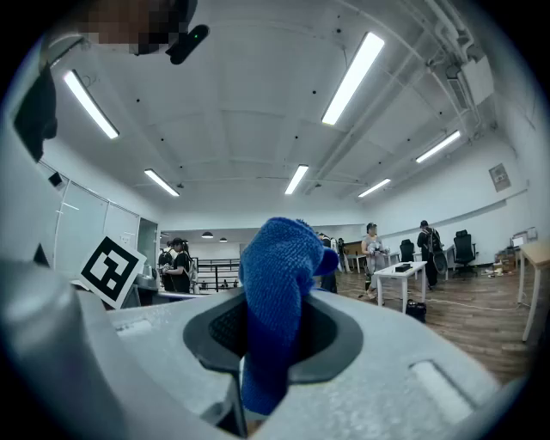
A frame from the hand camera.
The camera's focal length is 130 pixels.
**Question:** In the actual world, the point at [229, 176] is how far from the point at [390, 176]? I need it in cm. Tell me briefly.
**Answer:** roughly 514 cm

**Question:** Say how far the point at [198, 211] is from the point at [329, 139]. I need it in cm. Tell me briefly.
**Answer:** Around 424 cm.

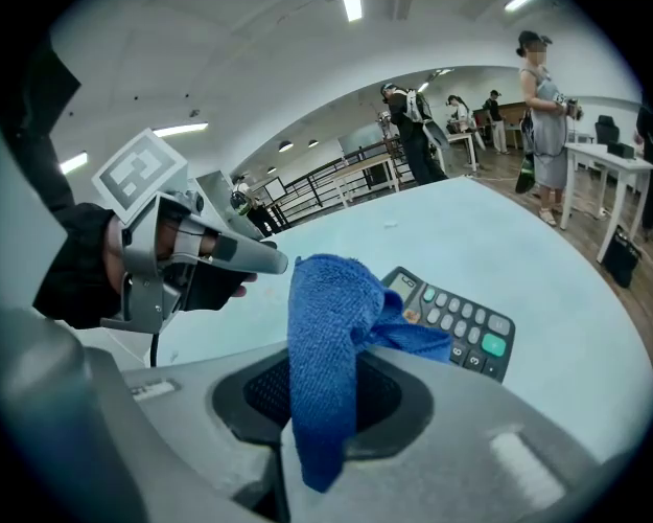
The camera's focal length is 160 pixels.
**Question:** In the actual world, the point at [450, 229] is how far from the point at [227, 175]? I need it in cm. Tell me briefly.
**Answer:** roughly 492 cm

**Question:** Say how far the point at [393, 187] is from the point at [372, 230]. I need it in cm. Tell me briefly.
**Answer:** Around 318 cm.

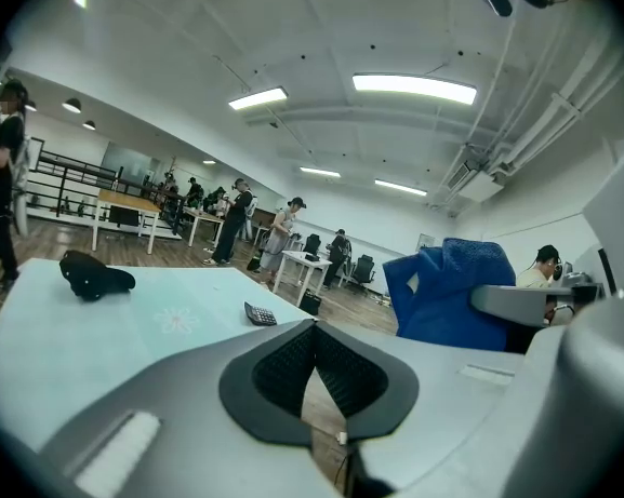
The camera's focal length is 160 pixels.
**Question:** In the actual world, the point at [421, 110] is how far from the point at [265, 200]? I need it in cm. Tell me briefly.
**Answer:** roughly 546 cm

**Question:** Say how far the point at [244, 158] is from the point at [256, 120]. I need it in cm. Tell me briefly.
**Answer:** Around 104 cm.

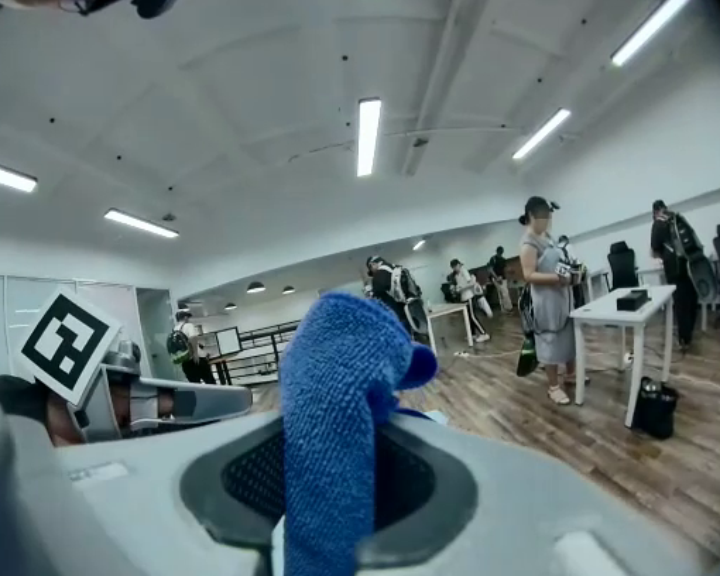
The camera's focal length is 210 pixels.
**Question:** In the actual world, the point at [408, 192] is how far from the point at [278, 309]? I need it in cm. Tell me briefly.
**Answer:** roughly 424 cm

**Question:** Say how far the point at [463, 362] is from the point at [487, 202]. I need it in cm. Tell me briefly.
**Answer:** Around 314 cm.

